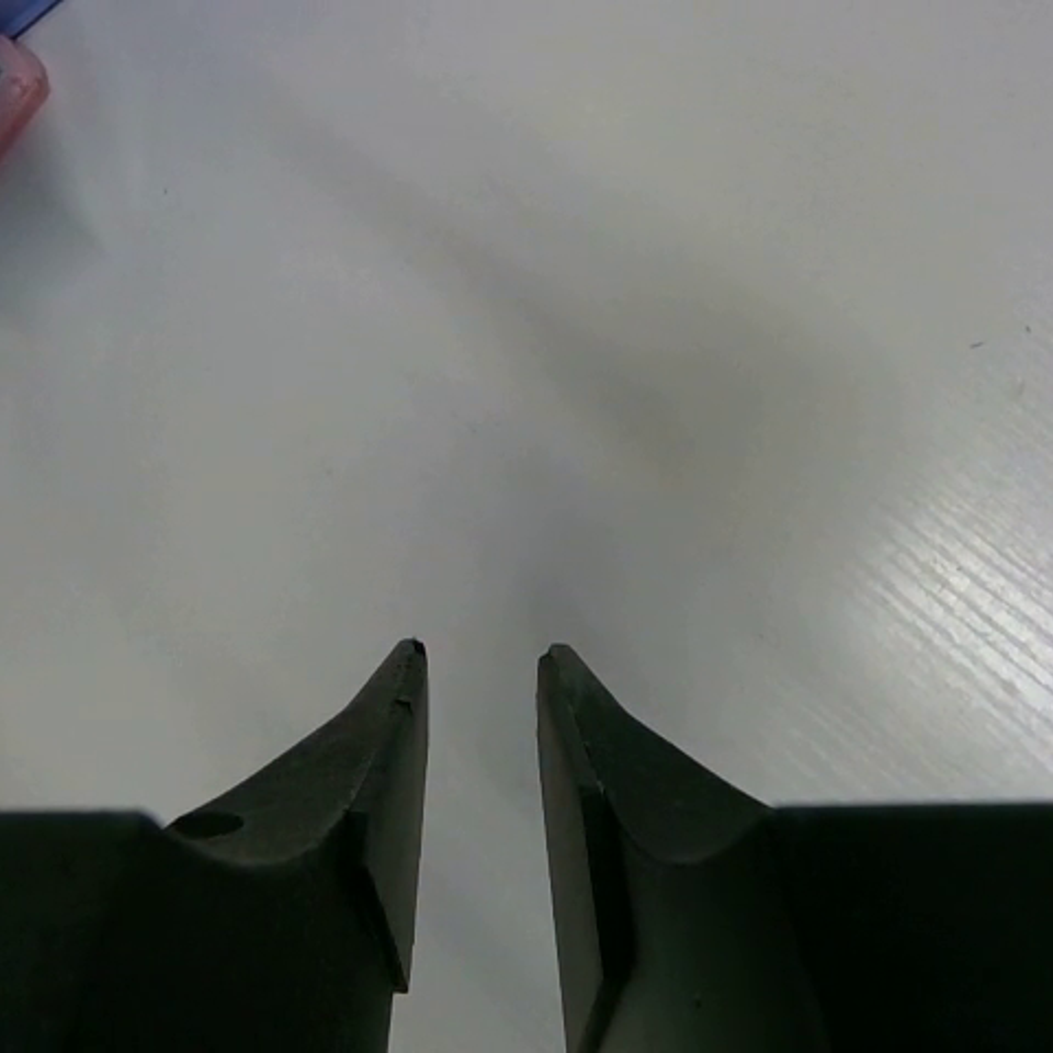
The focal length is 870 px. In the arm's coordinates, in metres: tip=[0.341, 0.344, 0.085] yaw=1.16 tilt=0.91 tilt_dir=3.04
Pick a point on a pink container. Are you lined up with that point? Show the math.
Pink container: pixel (3, 88)
Where the gripper would land if it went straight down: (615, 614)
Offset right in the picture ~ -0.212 m
Offset up in the picture ~ 0.179 m
Picture right, in the arm's axes = (cos(yaw), sin(yaw)) = (cos(1.16), sin(1.16)) = (0.399, 0.917)
Picture up, in the arm's axes = (-sin(yaw), cos(yaw)) = (-0.917, 0.399)
Move = offset right * picture right + offset up * picture up = -0.212 * (0.399, 0.917) + 0.179 * (-0.917, 0.399) = (-0.249, -0.123) m
Goal = tip + move = (0.341, 0.344) + (-0.249, -0.123) = (0.092, 0.221) m
Distance to move = sqrt((-0.249)**2 + (-0.123)**2) = 0.278 m
Lined up (within 0.02 m)? 0.278 >= 0.02, so no
